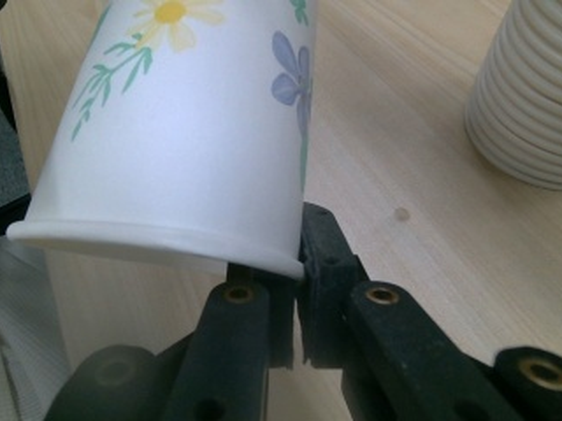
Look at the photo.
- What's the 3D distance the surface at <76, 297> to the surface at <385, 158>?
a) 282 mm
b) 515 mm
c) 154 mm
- c
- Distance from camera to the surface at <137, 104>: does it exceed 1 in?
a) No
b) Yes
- b
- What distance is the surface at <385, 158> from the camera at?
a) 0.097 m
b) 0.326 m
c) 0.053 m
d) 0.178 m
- d
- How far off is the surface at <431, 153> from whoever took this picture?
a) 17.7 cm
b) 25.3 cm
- a
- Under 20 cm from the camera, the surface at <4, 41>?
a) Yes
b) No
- b
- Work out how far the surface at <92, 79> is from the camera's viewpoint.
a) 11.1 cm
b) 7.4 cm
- b
